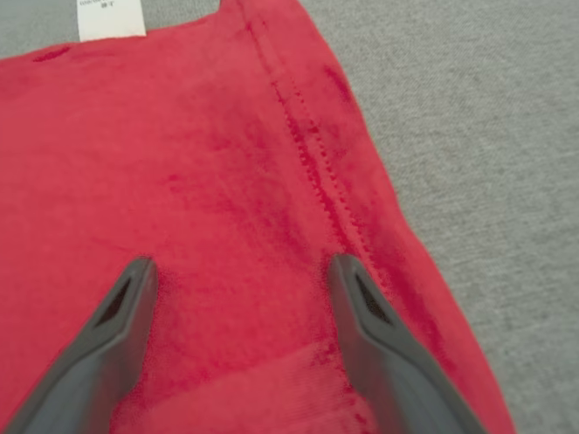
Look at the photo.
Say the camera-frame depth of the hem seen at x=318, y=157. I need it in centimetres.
12.2 centimeters
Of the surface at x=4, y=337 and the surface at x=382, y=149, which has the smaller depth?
The surface at x=4, y=337
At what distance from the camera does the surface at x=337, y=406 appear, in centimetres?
8.5 centimeters
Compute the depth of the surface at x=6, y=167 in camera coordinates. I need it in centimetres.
12.7 centimeters
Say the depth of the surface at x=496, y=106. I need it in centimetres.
14.2 centimeters
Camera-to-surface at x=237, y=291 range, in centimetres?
10.1 centimeters
